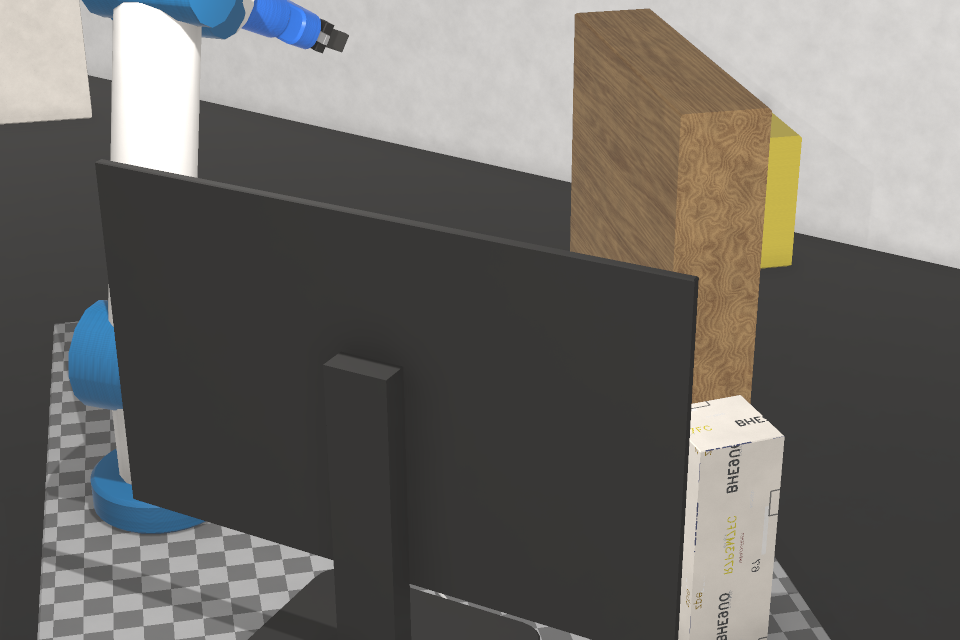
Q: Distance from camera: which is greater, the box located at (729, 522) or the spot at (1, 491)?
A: spot at (1, 491)
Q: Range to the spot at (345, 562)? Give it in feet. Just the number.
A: 4.2
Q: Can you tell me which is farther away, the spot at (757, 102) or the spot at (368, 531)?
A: spot at (757, 102)
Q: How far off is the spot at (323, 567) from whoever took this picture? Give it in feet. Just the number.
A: 4.8
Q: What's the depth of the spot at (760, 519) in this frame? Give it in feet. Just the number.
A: 4.3
